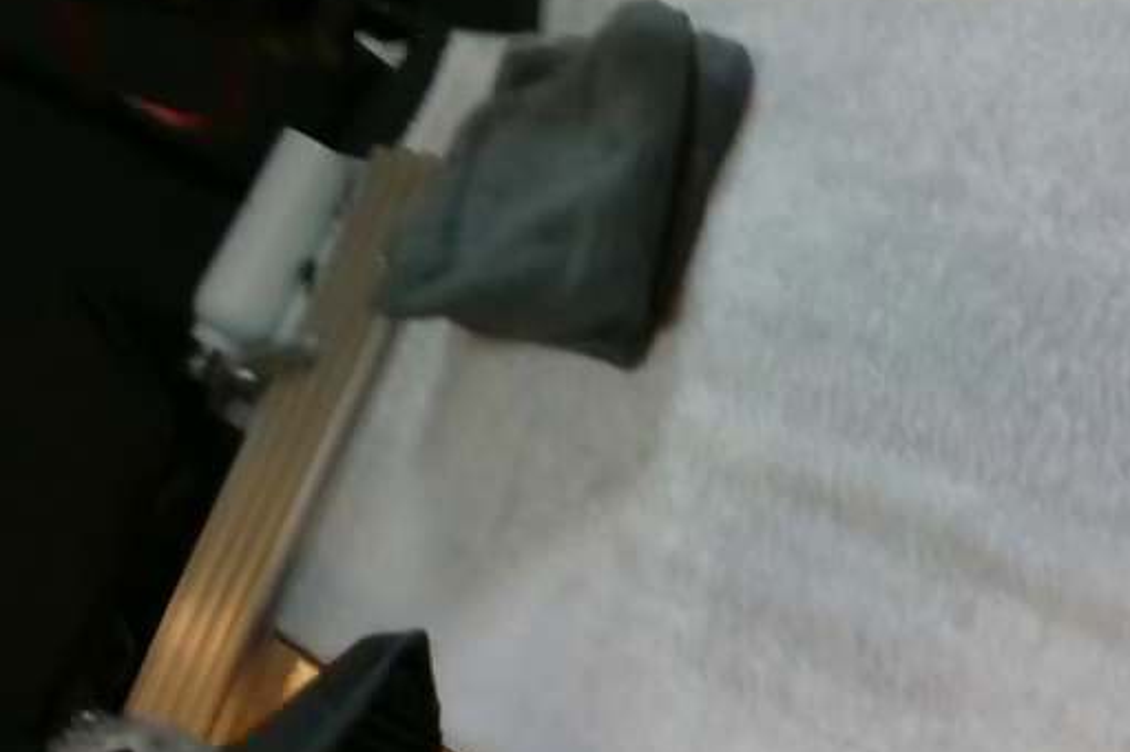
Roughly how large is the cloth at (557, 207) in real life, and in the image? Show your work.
Actual span ≈ 15.7 cm
Endpoints: (509, 334), (636, 3)
Span in the image = √((636 - 509)² + (334 - 3)²) = 355 px
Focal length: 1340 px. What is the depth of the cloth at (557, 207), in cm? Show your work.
Distance = focal length × actual span / span in the image = 1340 × 15.7 / 355 = 59.3 cm
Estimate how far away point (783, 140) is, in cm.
57.6
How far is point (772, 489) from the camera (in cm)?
51.3
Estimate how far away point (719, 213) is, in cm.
58.6
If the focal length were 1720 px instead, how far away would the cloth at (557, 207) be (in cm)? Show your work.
Distance = focal length × actual span / span in the image = 1720 × 15.7 / 355 = 76.1 cm
